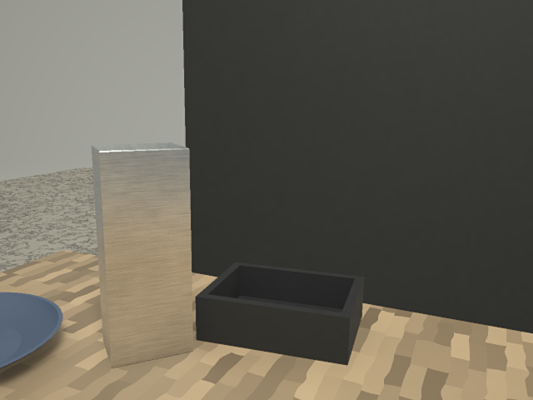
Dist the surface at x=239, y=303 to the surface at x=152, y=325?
~7 centimeters
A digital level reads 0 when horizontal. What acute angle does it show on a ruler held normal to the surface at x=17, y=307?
~62°
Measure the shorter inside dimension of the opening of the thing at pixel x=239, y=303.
~8 centimeters
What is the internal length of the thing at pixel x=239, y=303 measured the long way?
~12 centimeters
